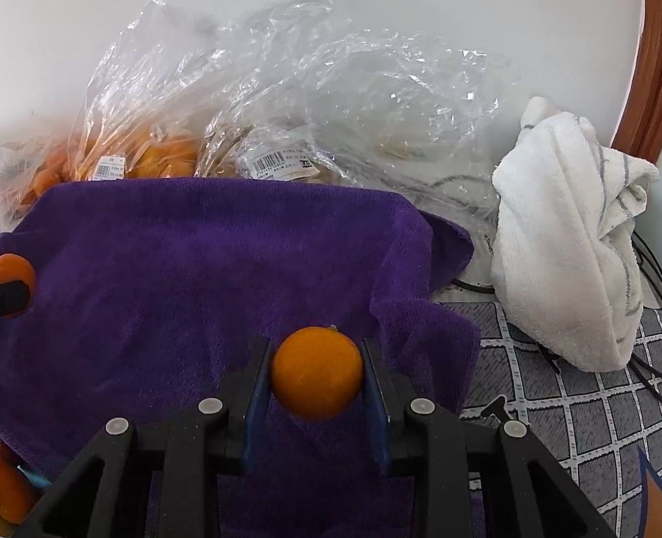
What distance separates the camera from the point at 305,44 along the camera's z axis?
22.8 cm

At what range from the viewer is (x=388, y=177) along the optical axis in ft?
0.787

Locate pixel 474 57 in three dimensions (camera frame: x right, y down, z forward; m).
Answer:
(0.104, -0.149, 0.168)

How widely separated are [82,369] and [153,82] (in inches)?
10.72

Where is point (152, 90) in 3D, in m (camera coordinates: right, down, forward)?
(-0.179, -0.183, 0.243)

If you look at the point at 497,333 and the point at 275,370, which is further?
the point at 497,333

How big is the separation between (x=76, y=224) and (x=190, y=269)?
0.138 metres

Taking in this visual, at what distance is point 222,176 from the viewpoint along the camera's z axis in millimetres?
221

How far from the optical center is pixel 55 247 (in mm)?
196

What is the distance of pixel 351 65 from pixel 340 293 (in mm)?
183

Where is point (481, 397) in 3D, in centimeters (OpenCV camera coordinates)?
(8.2, 6.9, 14.4)

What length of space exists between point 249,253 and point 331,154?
0.313ft

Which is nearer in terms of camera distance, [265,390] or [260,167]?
[265,390]

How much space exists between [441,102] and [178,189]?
223mm

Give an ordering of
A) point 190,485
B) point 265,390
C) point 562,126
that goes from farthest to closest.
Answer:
point 562,126 > point 265,390 > point 190,485

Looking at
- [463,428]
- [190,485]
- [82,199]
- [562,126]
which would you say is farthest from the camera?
[82,199]

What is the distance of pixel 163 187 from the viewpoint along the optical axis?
8.13 inches

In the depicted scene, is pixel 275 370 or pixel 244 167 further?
pixel 244 167

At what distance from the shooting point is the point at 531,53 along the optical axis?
0.777 ft

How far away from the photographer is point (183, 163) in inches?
9.90

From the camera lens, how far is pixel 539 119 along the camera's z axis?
271mm

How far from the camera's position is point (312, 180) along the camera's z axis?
22.4 centimetres

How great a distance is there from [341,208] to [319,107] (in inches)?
4.27
